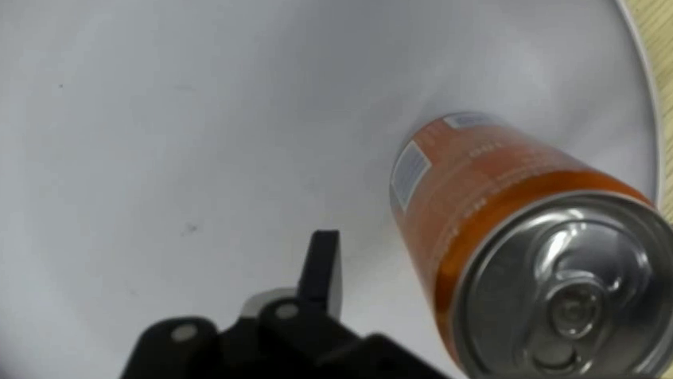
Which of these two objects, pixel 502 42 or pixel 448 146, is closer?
pixel 448 146

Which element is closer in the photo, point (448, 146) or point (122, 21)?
point (448, 146)

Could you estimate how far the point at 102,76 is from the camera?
0.692 feet

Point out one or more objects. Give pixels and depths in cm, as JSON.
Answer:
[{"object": "plate", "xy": [152, 145], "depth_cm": 21.8}, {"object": "orange can", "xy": [537, 248], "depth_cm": 11.8}]

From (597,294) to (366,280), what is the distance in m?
0.118

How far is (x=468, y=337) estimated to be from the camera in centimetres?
12.3

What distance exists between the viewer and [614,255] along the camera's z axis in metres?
0.120

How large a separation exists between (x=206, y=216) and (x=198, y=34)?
6.7 centimetres

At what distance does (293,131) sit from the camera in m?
0.216

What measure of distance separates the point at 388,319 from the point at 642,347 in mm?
121

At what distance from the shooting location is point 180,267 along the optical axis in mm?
230

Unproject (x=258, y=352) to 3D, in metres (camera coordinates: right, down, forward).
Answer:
(-0.014, 0.030, 0.110)

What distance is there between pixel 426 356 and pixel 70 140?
0.524 ft

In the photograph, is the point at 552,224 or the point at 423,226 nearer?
the point at 552,224

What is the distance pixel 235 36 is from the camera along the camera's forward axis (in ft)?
0.679

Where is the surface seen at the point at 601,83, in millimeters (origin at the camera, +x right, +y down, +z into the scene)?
(97, -39, 204)

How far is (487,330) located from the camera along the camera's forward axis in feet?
0.402

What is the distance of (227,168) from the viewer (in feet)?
0.720
